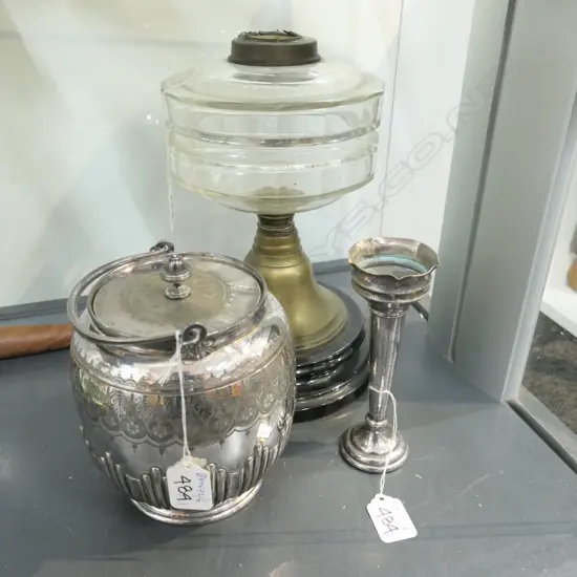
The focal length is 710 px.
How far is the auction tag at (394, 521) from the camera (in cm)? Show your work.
Edges: (379, 493), (401, 540)
Physical span ≈ 3.5 cm
Span in pixels = √((401 - 379)² + (540 - 493)²) = 52 px
Distance from the camera = focal length · physical span / span in pixels = 710 · 3.5 / 52 = 47.8 cm
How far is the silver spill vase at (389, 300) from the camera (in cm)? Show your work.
Edges: (395, 238), (382, 472)
Physical span ≈ 16.2 cm
Span in pixels = √((395 - 382)² + (472 - 238)²) = 234 px
Distance from the camera = focal length · physical span / span in pixels = 710 · 16.2 / 234 = 49.2 cm
